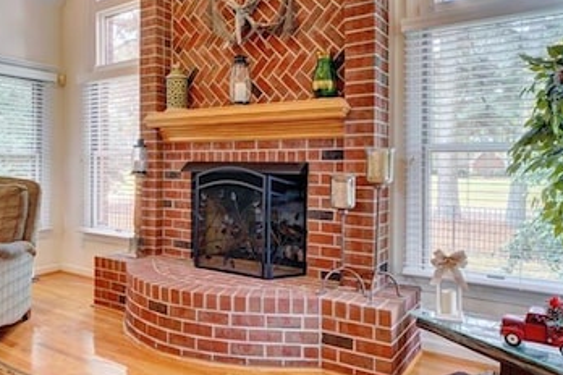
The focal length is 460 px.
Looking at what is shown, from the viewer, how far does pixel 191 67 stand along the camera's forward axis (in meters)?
3.68

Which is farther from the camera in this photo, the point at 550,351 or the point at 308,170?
the point at 308,170

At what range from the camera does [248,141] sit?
11.1ft

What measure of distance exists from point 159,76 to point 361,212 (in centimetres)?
202

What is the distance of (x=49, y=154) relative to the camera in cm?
478

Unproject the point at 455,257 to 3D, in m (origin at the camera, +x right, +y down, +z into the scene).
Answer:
(0.90, 0.36, 2.51)

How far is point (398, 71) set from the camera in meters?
3.01

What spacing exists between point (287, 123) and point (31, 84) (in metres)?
3.09

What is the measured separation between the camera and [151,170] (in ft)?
12.3

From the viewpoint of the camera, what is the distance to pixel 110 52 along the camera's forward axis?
4.58 m

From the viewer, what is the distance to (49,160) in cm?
479

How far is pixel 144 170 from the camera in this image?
12.1ft

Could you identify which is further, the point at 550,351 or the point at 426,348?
the point at 426,348

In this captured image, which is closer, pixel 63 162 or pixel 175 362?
pixel 175 362

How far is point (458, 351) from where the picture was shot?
2.99m

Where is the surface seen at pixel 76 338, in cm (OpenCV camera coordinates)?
(-139, 101, 308)

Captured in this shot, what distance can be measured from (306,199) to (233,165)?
0.59 m

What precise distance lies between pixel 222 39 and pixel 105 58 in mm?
1757

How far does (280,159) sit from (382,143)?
717 mm

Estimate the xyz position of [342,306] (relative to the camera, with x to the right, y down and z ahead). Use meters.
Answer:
(0.33, 0.66, 2.67)

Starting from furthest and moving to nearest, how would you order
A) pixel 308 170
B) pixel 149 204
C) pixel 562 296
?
pixel 149 204, pixel 308 170, pixel 562 296

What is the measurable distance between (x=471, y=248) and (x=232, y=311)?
1.49 m

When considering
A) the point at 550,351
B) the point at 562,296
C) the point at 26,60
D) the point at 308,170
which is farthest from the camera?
the point at 26,60
